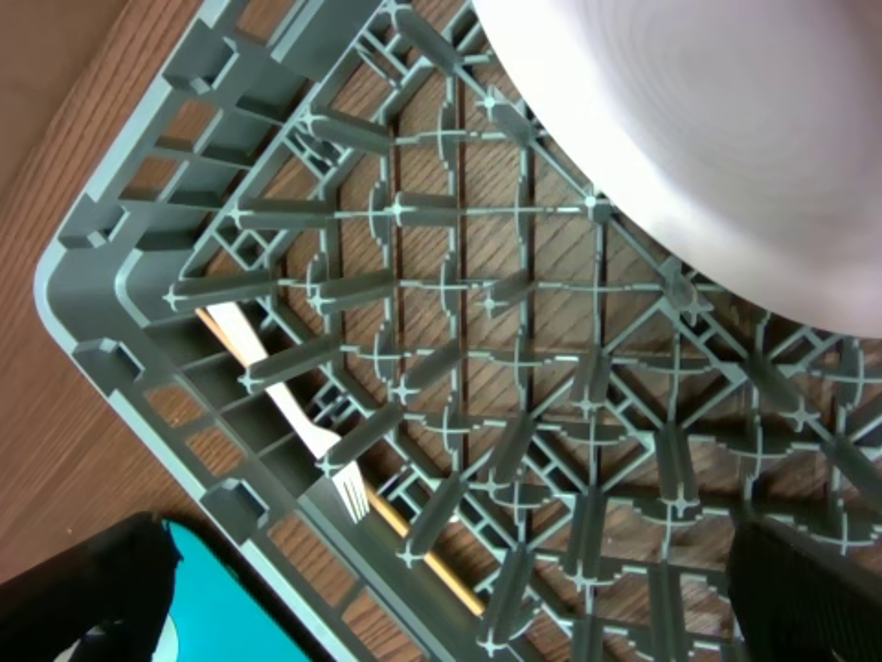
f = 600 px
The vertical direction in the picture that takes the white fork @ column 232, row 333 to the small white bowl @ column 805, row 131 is up.
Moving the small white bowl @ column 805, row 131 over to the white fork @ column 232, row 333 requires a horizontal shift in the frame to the left.
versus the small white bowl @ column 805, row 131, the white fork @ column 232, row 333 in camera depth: farther
